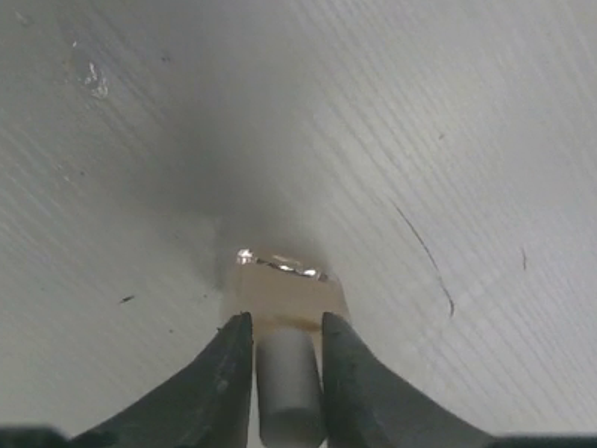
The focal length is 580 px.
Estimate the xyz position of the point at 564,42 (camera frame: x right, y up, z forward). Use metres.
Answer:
(0.073, 0.050, 0.163)

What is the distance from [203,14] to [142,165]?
0.045m

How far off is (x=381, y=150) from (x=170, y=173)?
0.201 feet

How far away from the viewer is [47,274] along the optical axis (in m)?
0.178

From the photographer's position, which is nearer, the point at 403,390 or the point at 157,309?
the point at 403,390

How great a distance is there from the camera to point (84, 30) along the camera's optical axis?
0.492ft

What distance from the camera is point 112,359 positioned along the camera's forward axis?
0.194 m

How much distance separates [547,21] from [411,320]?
100 mm

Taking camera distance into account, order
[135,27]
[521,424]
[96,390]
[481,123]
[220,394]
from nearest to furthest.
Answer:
[220,394]
[135,27]
[481,123]
[96,390]
[521,424]

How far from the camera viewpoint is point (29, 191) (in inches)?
6.56

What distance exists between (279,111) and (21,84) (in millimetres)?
69

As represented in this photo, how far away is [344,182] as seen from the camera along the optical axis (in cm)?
17.5

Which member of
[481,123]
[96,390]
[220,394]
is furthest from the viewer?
[96,390]

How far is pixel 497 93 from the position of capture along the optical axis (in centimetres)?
16.8

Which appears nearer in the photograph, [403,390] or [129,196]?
[403,390]

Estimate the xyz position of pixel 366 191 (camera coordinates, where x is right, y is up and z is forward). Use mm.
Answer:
(20, 9, 177)

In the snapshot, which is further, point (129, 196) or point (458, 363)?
point (458, 363)

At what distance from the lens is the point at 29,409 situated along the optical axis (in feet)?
0.657

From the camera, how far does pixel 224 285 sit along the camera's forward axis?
186 millimetres

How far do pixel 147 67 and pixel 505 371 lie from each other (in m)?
0.162

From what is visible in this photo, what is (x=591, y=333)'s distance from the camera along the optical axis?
21.0 centimetres

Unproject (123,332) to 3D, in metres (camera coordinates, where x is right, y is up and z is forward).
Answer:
(-0.058, -0.036, 0.190)

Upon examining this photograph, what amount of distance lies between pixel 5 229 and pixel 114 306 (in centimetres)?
4.0
